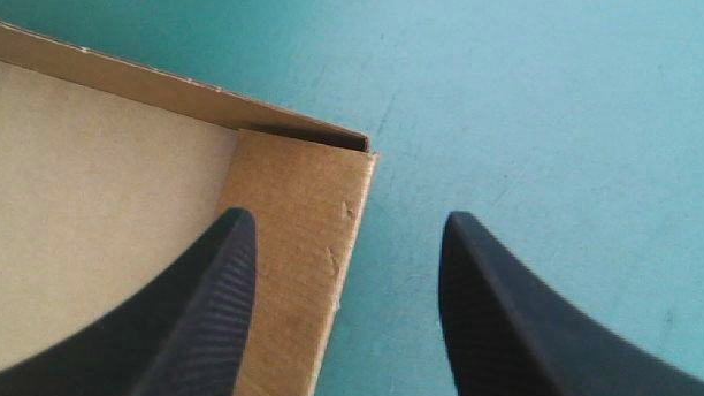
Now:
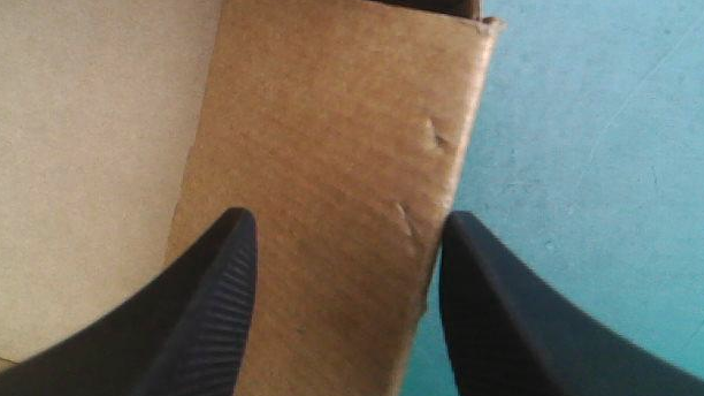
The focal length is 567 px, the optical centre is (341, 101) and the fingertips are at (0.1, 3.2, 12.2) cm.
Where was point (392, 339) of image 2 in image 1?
[320, 323]
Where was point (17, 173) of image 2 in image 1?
[65, 260]
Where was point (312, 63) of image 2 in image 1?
[286, 177]
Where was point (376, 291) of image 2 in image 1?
[313, 299]
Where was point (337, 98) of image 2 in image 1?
[299, 195]
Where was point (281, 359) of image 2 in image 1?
[256, 356]
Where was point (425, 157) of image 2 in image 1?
[341, 221]
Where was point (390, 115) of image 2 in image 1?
[326, 201]
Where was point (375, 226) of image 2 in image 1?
[315, 262]
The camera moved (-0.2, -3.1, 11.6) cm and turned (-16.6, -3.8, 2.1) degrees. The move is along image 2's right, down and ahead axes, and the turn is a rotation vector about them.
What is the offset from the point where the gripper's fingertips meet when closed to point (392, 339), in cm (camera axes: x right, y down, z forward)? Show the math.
Same point in image 1: (320, 323)
Lens distortion: small
Without the rotation = (320, 323) rotated by (16.6, 3.8, -2.1) degrees = (363, 148)
Parallax in y = 148 − 339 = -191 px
Pixels from centre = 148 − 101 = 47 px
Depth = (focal length × move down − pixels from centre × move ahead) / parallax = (567 × (-3.1) − 47 × 11.6) / (-191) = (-1757.7 − 545.2) / (-191) = -2302.9 / (-191) = 12.1 cm
Right of the camera = (x − centre x) × depth / focal length = (392 − 341) × 12.1 / 567 = 1.1 cm
Down from the camera = (y − centre y) × depth / focal length = (339 − 101) × 12.1 / 567 = 5.1 cm
Offset = (right, down, depth) − fingertips = (1.1, 5.1, 12.1) − (0.1, 3.2, 12.2) = (1.0, 1.9, -0.1) cm
If I closed now, would that point be between the fingertips? maybe
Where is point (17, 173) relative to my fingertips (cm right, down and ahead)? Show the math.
Same point in image 1: (65, 260)
Lens distortion: small
Without the rotation = (65, 260) rotated by (16.6, 3.8, -2.1) degrees = (122, 98)
Parallax in x = 122 − 17 = 105 px
Pixels from centre = 122 − 341 = -219 px
Depth = (focal length × move right − pixels from centre × move ahead) / parallax = (567 × (-0.2) − (-219) × 11.6) / 105 = (-113.4 − (-2540.4)) / 105 = 2427 / 105 = 23.1 cm
Right of the camera ≈ -13.0 cm
Down from the camera ≈ 2.9 cm
Offset = (right, down, depth) − fingertips = (-13.0, 2.9, 23.1) − (0.1, 3.2, 12.2) = (-13.1, -0.3, 10.9) cm
If I closed now, would that point be between the fingertips? no
